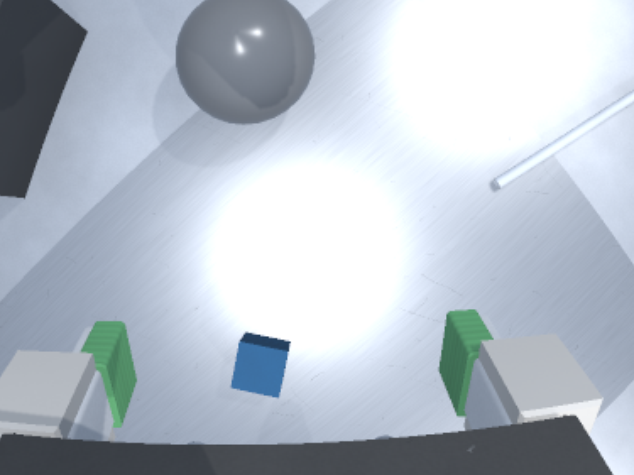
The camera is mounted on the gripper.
> What depth does the camera see the cube at (261, 364) at, in centimeters?
~24.6 centimeters
> Report the point-to-point distance between the ball at (245, 54) and the cube at (261, 364). Measure in centimeters.
~13.8 centimeters
> How far from the camera would you say the ball at (245, 54) is, in centimeters?
~20.5 centimeters
> what depth is the surface at (198, 408) at
Measure in centimeters.
~27.0 centimeters
> The surface at (146, 132) closer than 60 centimeters to the lens? True or false?
true
